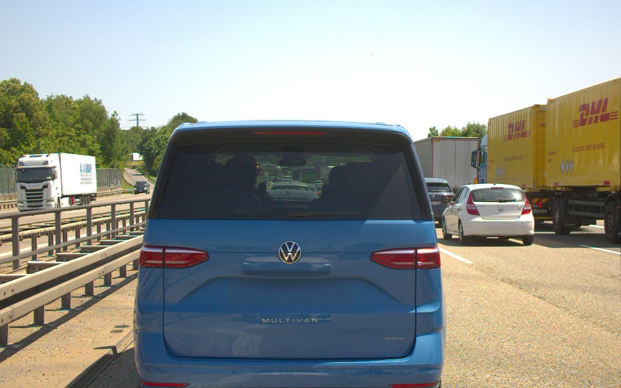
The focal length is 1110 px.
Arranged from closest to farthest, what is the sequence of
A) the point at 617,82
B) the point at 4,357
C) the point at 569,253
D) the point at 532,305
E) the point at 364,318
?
the point at 364,318, the point at 4,357, the point at 532,305, the point at 569,253, the point at 617,82

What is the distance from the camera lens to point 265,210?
6.39 metres

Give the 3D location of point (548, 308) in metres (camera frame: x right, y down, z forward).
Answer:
(2.87, 1.41, 13.24)

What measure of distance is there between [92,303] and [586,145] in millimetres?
20293

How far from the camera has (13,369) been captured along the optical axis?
8389mm

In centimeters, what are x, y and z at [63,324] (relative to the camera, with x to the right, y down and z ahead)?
(-239, 130, 1079)

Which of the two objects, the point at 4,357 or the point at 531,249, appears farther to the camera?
the point at 531,249

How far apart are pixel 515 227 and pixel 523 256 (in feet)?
10.7

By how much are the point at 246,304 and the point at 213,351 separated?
0.32 metres

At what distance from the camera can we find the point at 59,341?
982cm

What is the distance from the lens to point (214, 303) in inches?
246

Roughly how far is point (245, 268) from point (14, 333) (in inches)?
152

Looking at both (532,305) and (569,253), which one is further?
(569,253)

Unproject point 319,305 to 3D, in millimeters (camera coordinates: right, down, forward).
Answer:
(62, 649, 6286)

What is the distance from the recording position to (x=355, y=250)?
20.4 feet

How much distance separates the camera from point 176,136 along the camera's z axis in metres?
6.40

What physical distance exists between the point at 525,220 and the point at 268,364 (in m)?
20.5

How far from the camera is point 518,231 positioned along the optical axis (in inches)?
1026

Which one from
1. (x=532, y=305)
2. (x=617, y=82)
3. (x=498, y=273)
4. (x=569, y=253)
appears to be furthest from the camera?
(x=617, y=82)

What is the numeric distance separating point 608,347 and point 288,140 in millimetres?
5162

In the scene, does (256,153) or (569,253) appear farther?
(569,253)

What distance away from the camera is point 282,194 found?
246 inches

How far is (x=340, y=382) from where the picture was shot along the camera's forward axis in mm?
6139
